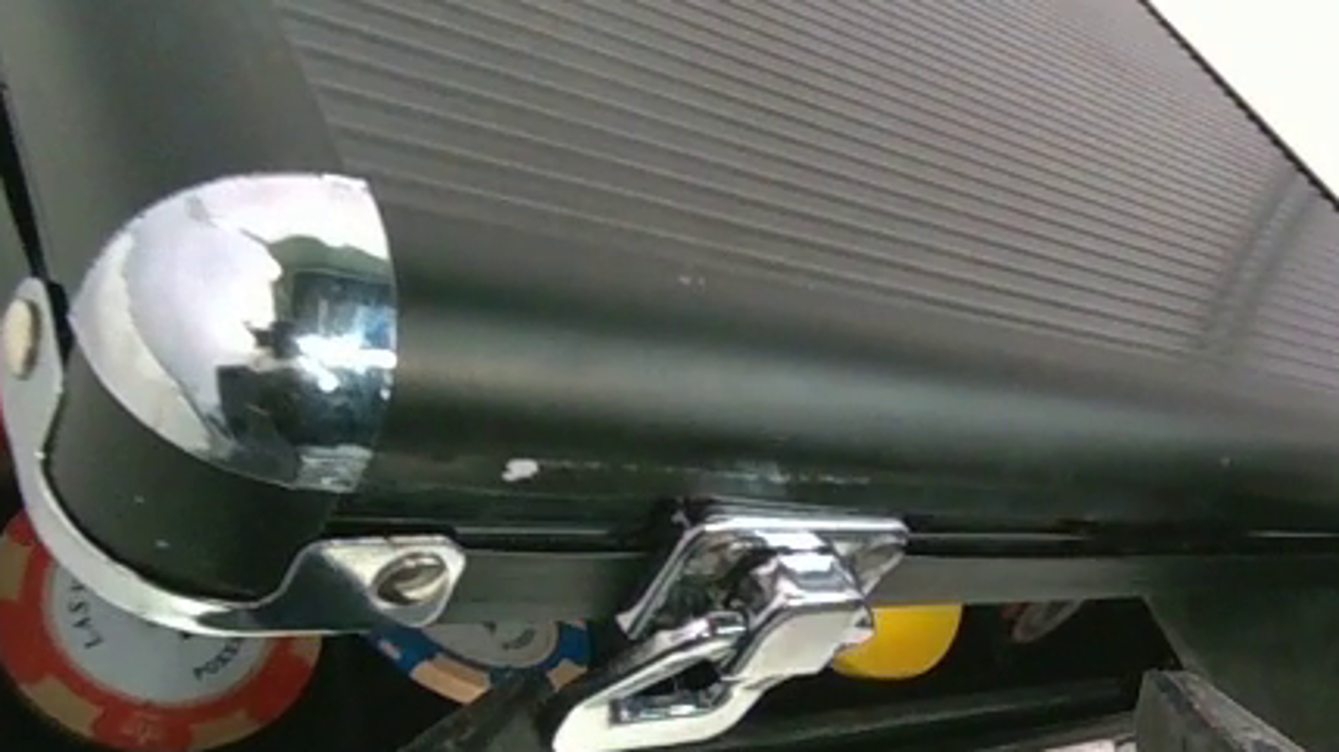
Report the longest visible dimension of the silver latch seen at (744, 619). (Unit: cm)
About 3.9 cm
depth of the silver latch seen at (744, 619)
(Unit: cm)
About 12.8 cm
